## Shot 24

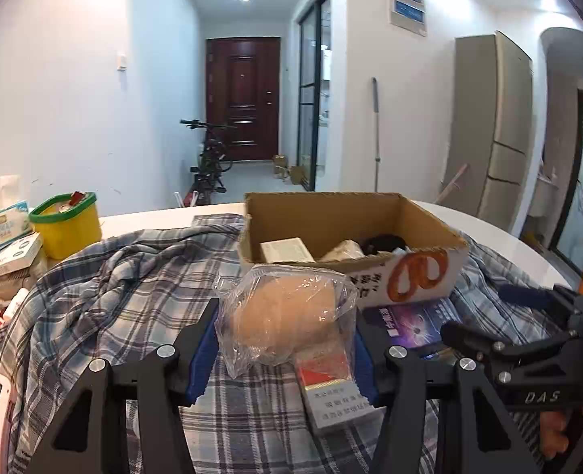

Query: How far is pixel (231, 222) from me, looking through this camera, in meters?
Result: ~0.42 m
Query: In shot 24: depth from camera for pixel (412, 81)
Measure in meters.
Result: ~1.31 m
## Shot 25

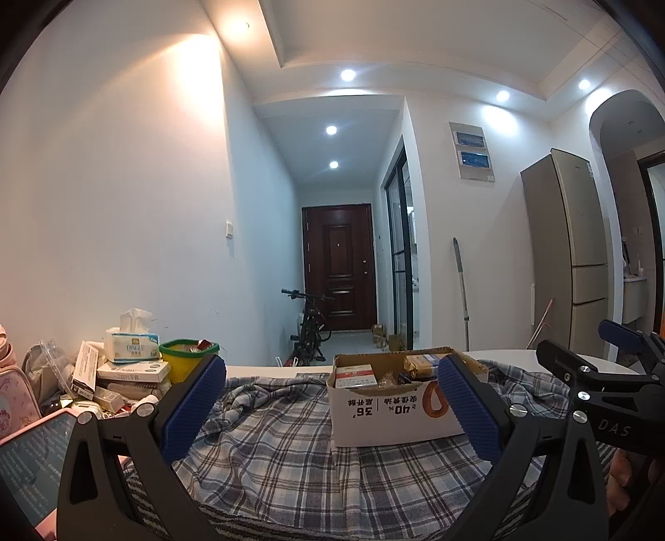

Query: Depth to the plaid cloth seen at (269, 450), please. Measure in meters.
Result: ~0.28 m
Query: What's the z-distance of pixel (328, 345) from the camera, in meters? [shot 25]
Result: ~3.52 m
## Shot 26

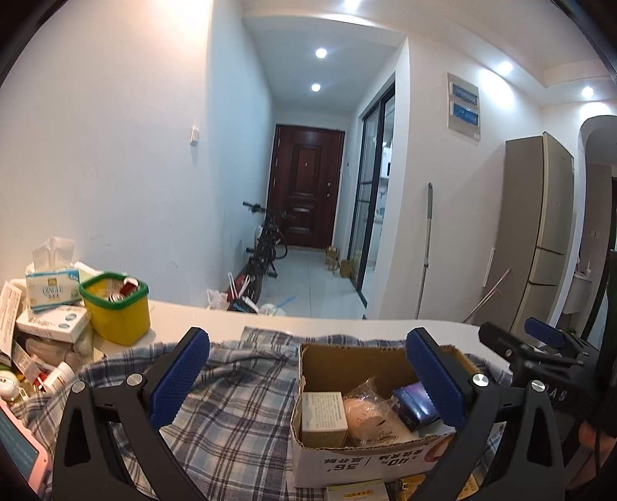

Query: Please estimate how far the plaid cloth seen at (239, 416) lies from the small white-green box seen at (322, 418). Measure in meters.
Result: ~0.11 m
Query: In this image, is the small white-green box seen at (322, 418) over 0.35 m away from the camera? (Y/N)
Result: N
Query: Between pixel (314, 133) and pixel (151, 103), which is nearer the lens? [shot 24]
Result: pixel (151, 103)
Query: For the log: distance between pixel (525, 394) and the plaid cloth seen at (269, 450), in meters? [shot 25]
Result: ~0.41 m
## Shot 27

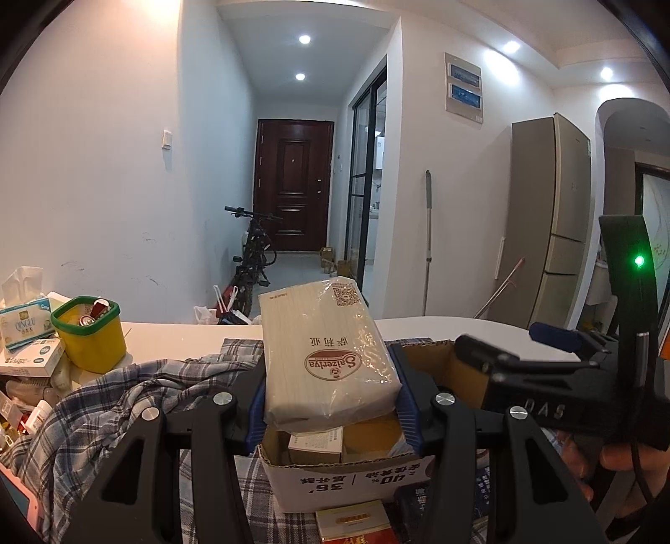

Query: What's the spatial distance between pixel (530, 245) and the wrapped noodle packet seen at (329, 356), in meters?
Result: ~1.85 m
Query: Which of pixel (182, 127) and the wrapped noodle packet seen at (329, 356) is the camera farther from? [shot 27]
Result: pixel (182, 127)
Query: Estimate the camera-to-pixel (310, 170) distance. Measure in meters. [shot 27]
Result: ~3.73 m
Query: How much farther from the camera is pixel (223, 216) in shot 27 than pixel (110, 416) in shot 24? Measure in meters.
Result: 2.15 m
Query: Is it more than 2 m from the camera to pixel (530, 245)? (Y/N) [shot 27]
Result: N
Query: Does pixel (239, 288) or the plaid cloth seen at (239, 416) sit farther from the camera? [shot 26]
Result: pixel (239, 288)
